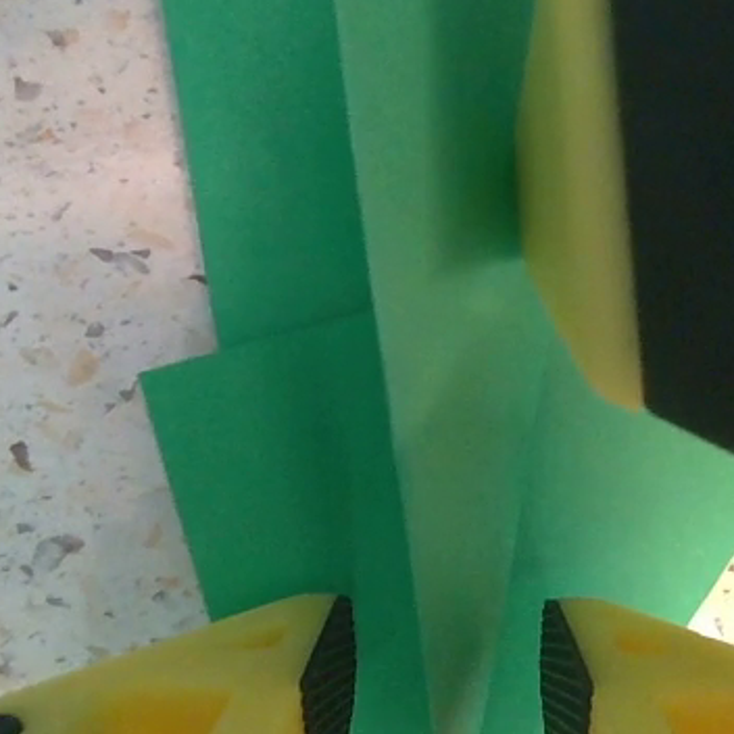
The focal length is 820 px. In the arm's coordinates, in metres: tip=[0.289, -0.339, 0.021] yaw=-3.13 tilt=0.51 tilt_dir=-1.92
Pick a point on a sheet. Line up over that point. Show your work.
Sheet: pixel (272, 463)
Spot straight below the gripper: (435, 609)
Gap right in the image ≈ -0.020 m
Gap up in the image ≈ 0.018 m
Image right, in the arm's axes = (cos(yaw), sin(yaw)) = (cos(-3.13), sin(-3.13)) = (-1.000, -0.012)
Image up, in the arm's axes = (-sin(yaw), cos(yaw)) = (0.012, -1.000)
Move = gap right * image right + gap up * image up = -0.020 * (-1.000, -0.012) + 0.018 * (0.012, -1.000) = (0.020, -0.018) m
Target = tip + move = (0.289, -0.339) + (0.020, -0.018) = (0.309, -0.357) m
Distance to move = sqrt(0.020^2 + (-0.018)^2) = 0.027 m
Already lined up (within 0.02 m)? 0.027 >= 0.02, so no
